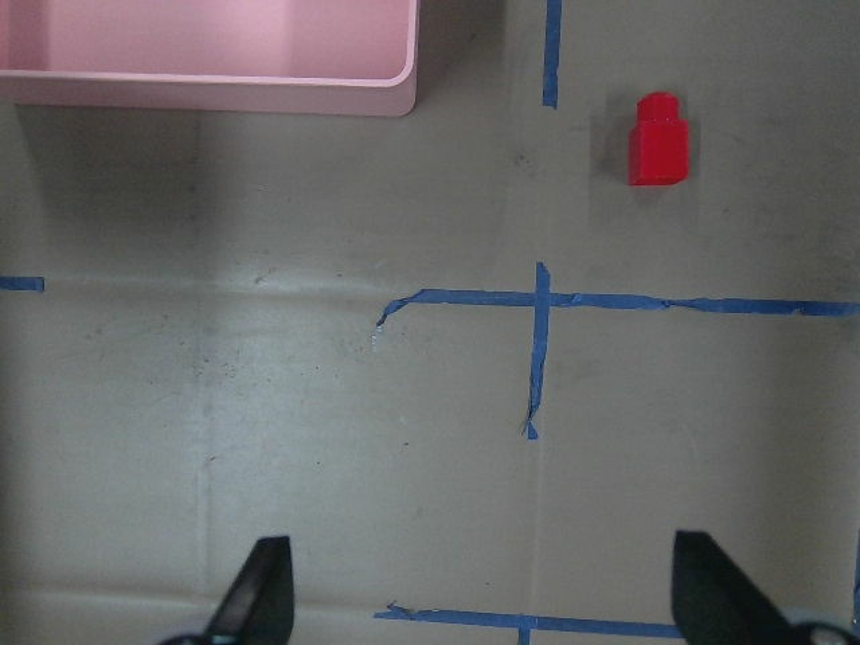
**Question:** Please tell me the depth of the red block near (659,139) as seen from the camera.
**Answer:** 402 mm.

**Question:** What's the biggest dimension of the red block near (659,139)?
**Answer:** 61 mm.

